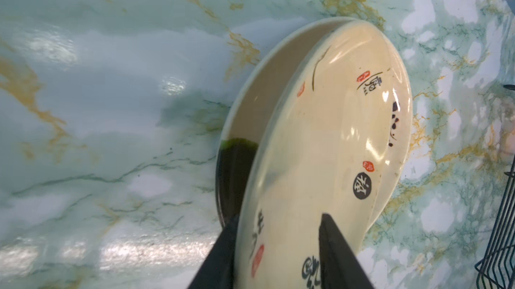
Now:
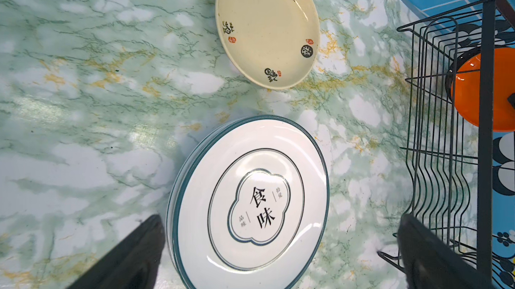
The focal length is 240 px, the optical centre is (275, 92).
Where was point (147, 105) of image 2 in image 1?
out of view
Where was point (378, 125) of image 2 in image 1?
[449, 227]
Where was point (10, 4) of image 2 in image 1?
out of view
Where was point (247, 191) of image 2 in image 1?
out of view
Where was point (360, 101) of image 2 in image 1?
[435, 206]
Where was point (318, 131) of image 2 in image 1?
[373, 272]
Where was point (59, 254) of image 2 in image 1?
out of view
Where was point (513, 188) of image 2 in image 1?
out of view
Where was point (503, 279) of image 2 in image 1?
out of view
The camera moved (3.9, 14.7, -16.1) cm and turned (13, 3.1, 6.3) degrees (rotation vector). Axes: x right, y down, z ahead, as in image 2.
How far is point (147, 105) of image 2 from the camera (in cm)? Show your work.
Match in image 1: out of view, so can't triangulate
Estimated depth ≈ 23.6 cm
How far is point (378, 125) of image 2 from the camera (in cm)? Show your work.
Match in image 1: (449, 227)
Lens distortion: small, but non-square pixels can throw off triangulation
Estimated depth ≈ 43.5 cm
